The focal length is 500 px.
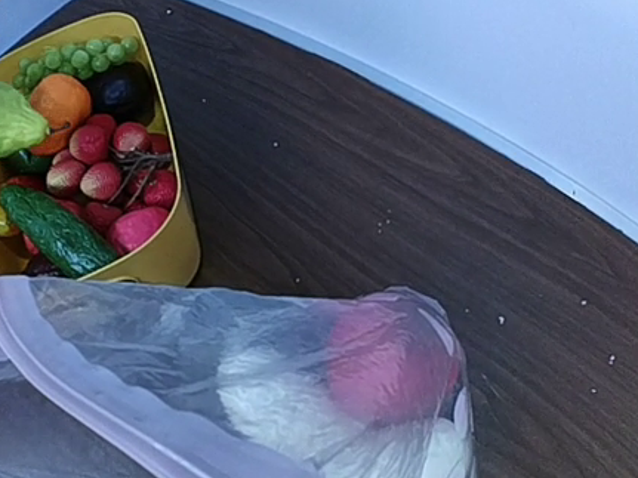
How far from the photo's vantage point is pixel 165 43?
1.994ft

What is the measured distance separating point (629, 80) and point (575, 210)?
0.148m

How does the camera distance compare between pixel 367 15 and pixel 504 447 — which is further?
pixel 367 15

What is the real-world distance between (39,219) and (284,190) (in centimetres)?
23.0

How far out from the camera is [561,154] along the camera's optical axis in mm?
482

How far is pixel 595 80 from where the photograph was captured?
393 mm

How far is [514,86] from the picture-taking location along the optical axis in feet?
1.519

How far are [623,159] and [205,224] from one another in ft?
1.359

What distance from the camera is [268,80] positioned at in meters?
0.560

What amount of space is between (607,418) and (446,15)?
403 mm

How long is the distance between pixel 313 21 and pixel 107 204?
33.7 centimetres

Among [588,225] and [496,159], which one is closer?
[588,225]

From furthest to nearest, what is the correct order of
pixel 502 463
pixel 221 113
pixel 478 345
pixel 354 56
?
pixel 354 56, pixel 221 113, pixel 478 345, pixel 502 463

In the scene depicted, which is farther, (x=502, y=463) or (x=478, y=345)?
(x=478, y=345)

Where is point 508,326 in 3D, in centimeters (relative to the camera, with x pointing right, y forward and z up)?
(16.5, 41.1, -7.4)

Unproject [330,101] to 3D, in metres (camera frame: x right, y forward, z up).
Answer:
(0.013, 0.540, 0.152)

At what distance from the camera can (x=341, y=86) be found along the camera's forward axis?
552 millimetres

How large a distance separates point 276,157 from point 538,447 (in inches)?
14.43

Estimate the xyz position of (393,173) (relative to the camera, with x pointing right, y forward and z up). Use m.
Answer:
(0.073, 0.490, 0.064)

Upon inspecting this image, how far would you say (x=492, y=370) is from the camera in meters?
0.393

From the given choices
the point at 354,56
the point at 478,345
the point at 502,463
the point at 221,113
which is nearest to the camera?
the point at 502,463

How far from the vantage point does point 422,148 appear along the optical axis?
1.657ft

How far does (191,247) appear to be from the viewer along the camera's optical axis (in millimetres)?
404
